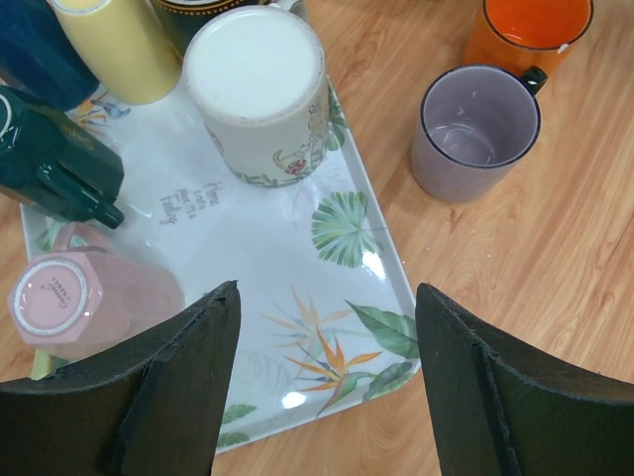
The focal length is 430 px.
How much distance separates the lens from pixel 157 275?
0.34 metres

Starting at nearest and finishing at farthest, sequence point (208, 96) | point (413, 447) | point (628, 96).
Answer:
point (208, 96)
point (413, 447)
point (628, 96)

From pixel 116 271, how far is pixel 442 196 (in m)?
0.27

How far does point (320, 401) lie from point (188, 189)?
222 millimetres

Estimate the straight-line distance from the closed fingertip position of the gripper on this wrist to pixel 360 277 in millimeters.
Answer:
227

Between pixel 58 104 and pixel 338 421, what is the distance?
39.9 cm

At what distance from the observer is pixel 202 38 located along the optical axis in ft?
1.02

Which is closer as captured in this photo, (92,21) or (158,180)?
(92,21)

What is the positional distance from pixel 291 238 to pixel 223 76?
0.482ft

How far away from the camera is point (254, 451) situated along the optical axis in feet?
1.14

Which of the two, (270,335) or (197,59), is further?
(270,335)

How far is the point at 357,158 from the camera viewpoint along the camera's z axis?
1.271 ft

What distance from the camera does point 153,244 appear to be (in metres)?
0.39

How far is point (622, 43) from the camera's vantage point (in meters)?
0.42

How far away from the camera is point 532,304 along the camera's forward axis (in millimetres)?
361

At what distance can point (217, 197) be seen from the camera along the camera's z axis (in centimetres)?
39.9

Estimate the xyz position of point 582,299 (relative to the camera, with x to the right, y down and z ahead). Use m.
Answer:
(0.229, 0.053, 0.359)

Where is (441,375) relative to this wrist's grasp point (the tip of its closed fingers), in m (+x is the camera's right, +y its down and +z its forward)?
(0.030, 0.018, -0.034)

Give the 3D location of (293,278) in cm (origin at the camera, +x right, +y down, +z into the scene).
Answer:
(-2.0, 3.5, 37.6)

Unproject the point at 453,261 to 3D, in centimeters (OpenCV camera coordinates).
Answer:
(12.1, 2.1, 37.6)

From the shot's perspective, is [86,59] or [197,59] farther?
[86,59]

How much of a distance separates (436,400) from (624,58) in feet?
1.52

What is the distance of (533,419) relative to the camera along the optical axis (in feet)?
0.21

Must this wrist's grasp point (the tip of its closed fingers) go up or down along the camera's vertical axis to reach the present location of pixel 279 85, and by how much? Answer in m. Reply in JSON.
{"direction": "up", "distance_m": 0.125}

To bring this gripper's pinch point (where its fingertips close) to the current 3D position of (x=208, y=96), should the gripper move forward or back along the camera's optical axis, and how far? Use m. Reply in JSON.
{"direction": "forward", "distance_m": 0.151}

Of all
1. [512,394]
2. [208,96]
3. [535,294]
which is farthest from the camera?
[535,294]

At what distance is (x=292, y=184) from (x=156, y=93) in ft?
0.54
